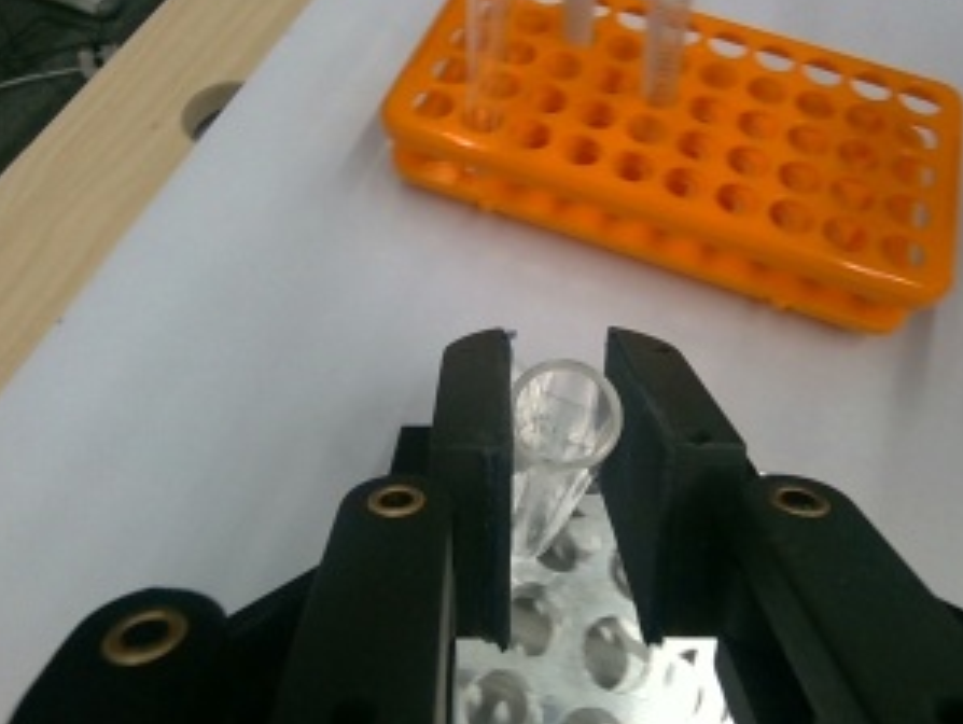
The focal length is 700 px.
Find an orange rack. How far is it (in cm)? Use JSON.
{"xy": [773, 189], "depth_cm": 28.8}
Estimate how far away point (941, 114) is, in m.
0.311
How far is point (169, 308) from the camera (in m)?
0.308
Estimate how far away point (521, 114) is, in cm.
30.2
